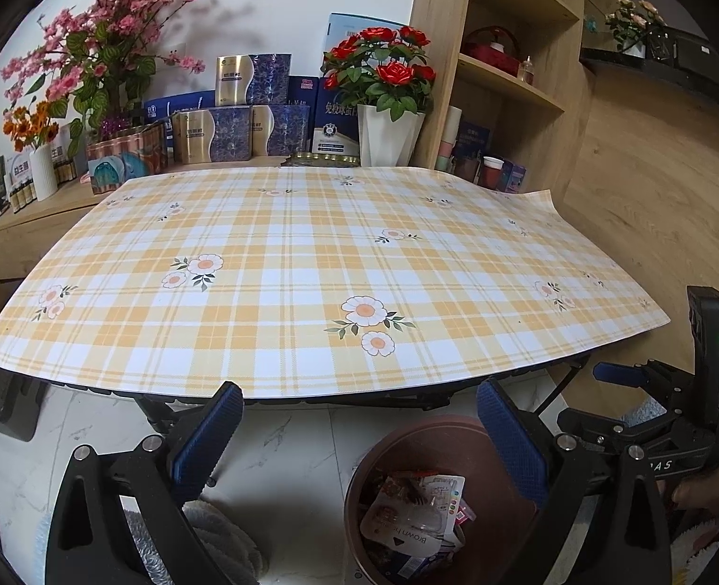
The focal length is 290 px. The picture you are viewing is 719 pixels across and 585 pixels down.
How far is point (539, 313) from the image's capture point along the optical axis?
298 millimetres

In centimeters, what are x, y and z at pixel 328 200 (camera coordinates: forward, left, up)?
(45.6, 5.0, 15.0)

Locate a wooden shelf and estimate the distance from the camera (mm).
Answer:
(510, 80), 538 mm

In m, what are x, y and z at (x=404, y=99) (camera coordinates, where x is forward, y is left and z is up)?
(0.532, -0.100, 0.423)

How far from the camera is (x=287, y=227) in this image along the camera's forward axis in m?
0.36

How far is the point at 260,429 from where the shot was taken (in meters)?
0.62

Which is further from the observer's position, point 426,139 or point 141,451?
point 426,139

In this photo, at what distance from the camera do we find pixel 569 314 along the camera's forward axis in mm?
307

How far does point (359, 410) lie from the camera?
70.5 centimetres

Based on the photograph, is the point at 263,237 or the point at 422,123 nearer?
the point at 263,237

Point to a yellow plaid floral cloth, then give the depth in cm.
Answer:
(312, 278), 28.3 cm

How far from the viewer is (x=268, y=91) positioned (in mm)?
653

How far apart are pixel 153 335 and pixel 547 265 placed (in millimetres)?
537

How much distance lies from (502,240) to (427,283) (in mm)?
241

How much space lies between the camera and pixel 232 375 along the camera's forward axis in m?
0.18

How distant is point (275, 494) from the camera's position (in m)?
0.50

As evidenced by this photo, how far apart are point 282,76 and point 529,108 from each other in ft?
2.70

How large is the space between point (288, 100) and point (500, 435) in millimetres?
944
